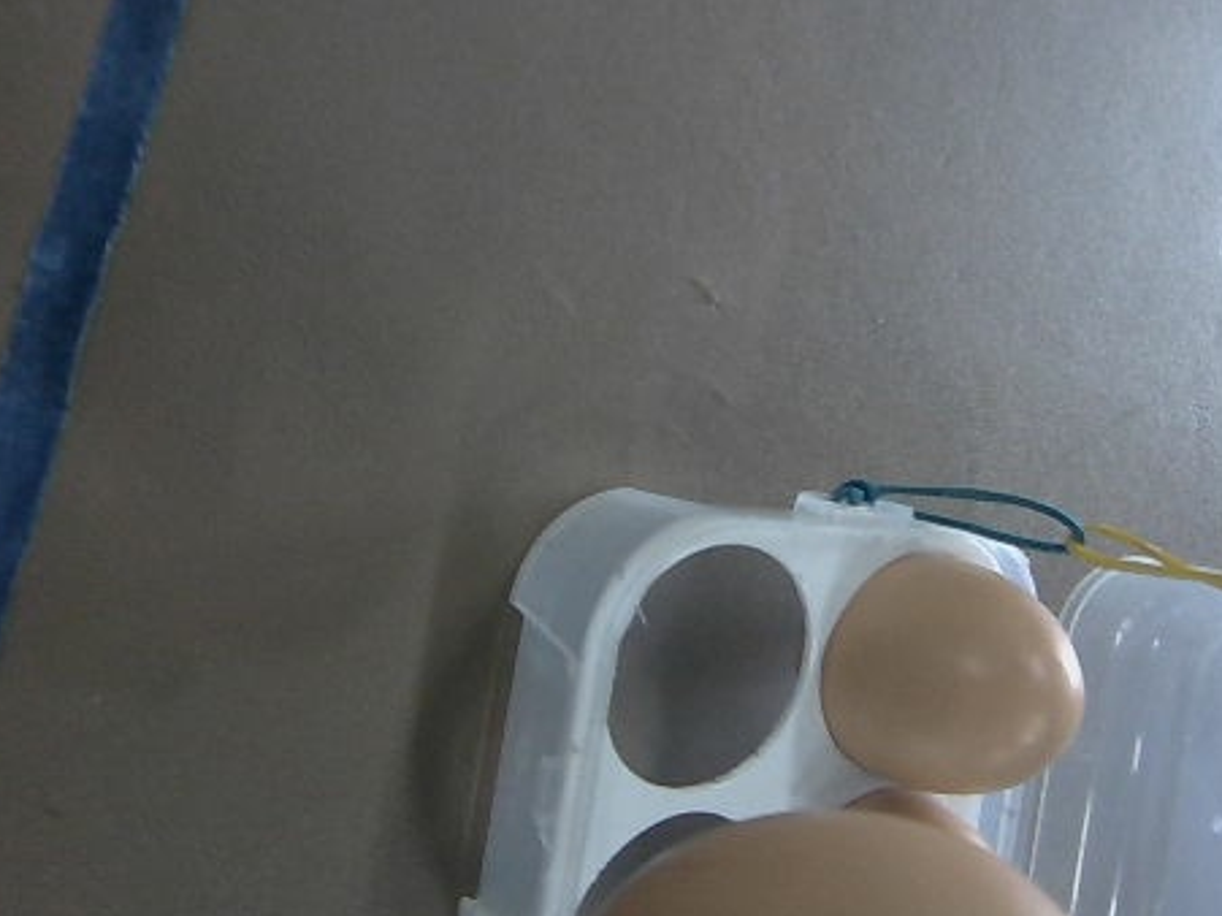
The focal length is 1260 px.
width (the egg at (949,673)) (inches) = 1.8
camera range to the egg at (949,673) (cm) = 22.2
